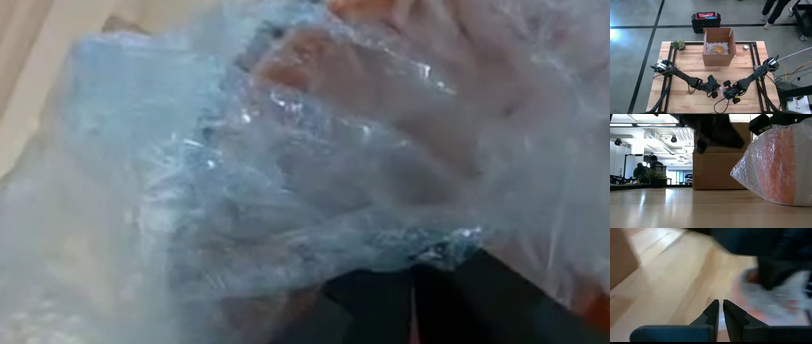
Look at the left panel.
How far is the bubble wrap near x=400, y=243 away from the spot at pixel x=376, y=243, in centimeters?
Straight line: 0.4 cm.

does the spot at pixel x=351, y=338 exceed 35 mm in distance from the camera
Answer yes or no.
yes

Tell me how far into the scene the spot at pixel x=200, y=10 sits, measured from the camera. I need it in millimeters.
Roughly 151 mm from the viewpoint.

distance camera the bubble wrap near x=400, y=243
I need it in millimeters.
91 mm or so.

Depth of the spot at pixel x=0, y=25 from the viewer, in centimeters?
I'd estimate 15.4 cm.

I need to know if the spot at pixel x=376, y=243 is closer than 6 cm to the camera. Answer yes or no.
no

